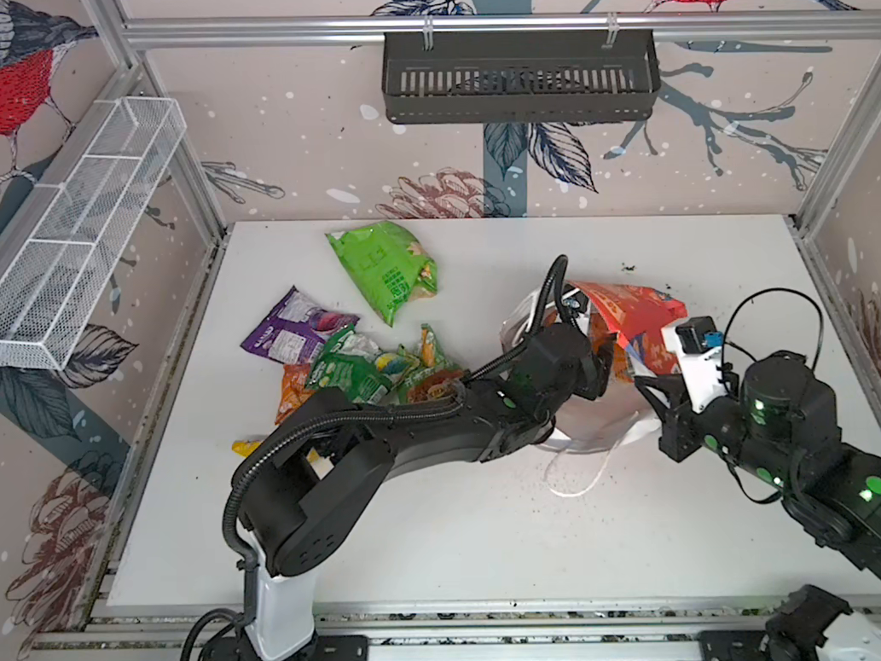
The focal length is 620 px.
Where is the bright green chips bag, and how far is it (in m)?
(394, 268), 1.064 m
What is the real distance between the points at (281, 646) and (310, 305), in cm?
54.9
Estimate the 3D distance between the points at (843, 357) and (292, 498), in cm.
93.4
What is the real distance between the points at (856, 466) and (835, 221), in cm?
79.0
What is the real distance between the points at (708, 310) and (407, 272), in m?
0.53
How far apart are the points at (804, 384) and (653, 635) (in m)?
0.44
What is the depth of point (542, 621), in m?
0.81
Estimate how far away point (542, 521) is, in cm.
86.5
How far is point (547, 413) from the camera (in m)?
0.71
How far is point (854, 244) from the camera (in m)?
1.12
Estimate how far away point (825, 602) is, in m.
0.67
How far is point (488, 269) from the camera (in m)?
1.13
